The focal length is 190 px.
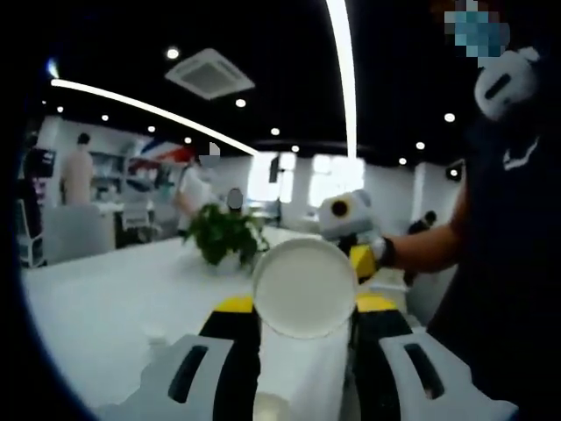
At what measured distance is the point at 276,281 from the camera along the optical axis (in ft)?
0.30

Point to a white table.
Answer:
(105, 306)

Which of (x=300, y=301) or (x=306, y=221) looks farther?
(x=306, y=221)

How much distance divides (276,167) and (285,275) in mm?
2182

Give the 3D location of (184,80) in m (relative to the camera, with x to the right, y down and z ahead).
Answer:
(-1.445, -1.704, 1.537)

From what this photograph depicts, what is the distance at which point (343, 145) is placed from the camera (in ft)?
14.95

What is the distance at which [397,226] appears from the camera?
16.735 feet

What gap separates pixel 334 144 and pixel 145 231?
4.62 meters

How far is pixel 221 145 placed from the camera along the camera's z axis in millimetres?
5910

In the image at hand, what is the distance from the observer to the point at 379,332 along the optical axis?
0.203ft

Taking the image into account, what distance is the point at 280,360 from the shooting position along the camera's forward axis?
0.35 meters

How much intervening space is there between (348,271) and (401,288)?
53.91 inches

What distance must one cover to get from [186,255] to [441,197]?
18.100ft

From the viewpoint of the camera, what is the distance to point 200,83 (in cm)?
168.6

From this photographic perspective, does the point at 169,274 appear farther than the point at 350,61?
No

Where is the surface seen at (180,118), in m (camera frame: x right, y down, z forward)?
(-2.469, -2.006, 2.893)

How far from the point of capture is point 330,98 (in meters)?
2.76

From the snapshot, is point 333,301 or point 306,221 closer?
point 333,301
